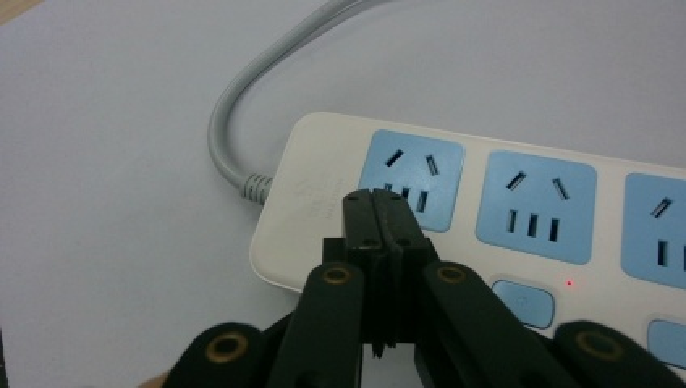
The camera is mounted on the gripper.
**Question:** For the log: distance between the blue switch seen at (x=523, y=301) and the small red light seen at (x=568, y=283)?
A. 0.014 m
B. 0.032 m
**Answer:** A

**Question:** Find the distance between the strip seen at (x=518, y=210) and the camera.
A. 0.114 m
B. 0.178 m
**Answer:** A

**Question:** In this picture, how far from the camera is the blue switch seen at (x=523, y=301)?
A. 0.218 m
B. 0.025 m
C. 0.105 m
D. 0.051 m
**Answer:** C

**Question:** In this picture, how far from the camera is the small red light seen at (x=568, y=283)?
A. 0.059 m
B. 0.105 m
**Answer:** B

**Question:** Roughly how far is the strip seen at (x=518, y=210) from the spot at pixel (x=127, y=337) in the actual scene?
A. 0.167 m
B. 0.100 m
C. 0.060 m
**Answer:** A

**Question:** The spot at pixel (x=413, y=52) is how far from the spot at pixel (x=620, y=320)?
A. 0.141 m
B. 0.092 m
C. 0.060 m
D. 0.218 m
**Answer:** A

